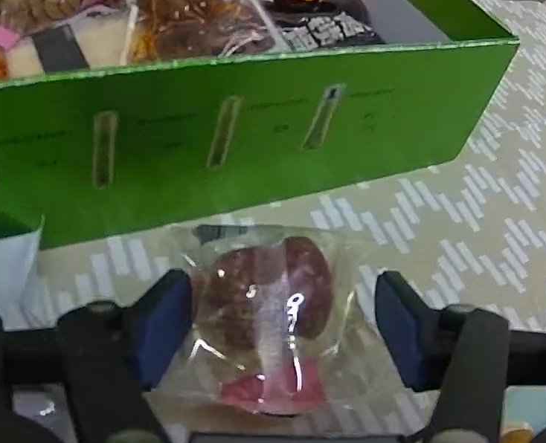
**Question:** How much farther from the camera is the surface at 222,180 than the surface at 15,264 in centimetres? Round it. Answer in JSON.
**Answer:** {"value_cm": 4}

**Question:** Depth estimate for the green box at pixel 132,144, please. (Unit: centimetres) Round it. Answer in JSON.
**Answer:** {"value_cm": 15}

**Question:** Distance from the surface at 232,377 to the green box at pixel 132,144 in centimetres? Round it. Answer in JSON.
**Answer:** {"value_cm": 7}

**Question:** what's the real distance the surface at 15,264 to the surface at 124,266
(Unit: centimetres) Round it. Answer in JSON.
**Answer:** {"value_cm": 4}

